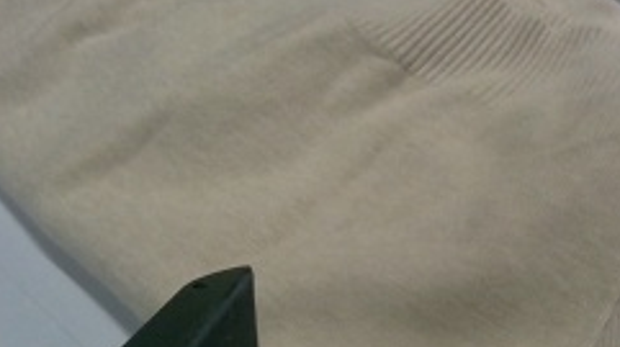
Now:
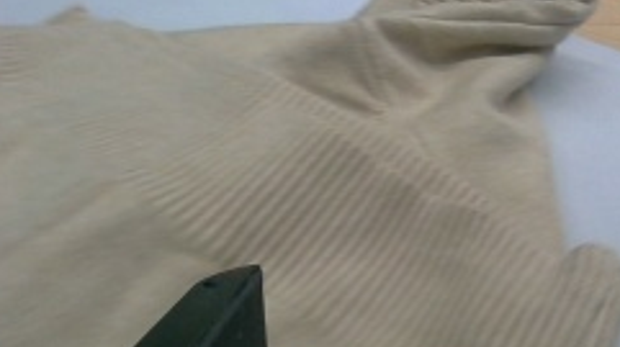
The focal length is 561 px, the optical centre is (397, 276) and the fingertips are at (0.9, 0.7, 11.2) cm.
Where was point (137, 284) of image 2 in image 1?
[342, 75]
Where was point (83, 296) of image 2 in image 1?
[306, 79]
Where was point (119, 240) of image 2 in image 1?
[331, 45]
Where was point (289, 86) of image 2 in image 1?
out of view
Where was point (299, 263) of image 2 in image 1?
[458, 69]
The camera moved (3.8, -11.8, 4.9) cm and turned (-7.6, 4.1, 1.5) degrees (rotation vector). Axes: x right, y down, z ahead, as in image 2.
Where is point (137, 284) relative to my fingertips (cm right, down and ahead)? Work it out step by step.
In image 1: (342, 75)
Lens distortion: small
With the camera's turn undone = (342, 75) rotated by (7.6, -4.1, -1.5) degrees = (290, -14)
Disparity in y = -14 - 284 = -298 px
Pixels from centre = -14 - 276 = -290 px
Depth = (focal length · move down - pixels from centre · move ahead) / disparity = (561 · (-11.8) - (-290) · 4.9) / (-298) = (-6619.8 - (-1421)) / (-298) = -5198.8 / (-298) = 17.4 cm
Right of the camera = (x - centre x) · depth / focal length = (137 - 397) · 17.4 / 561 = -8.1 cm
Down from the camera = (y - centre y) · depth / focal length = (284 - 276) · 17.4 / 561 = 0.2 cm
Offset = (right, down, depth) - fingertips = (-8.1, 0.2, 17.4) - (0.9, 0.7, 11.2) = (-9.0, -0.5, 6.2) cm
Between the fingers? no
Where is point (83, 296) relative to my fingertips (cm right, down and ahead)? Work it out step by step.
In image 1: (306, 79)
Lens distortion: small
With the camera's turn undone = (306, 79) rotated by (7.6, -4.1, -1.5) degrees = (251, -10)
Disparity in y = -10 - 296 = -306 px
Pixels from centre = -10 - 276 = -286 px
Depth = (focal length · move down - pixels from centre · move ahead) / disparity = (561 · (-11.8) - (-286) · 4.9) / (-306) = (-6619.8 - (-1401.4)) / (-306) = -5218.4 / (-306) = 17.1 cm
Right of the camera = (x - centre x) · depth / focal length = (83 - 397) · 17.1 / 561 = -9.6 cm
Down from the camera = (y - centre y) · depth / focal length = (296 - 276) · 17.1 / 561 = 0.6 cm
Offset = (right, down, depth) - fingertips = (-9.6, 0.6, 17.1) - (0.9, 0.7, 11.2) = (-10.5, -0.1, 5.9) cm
Between the fingers? no
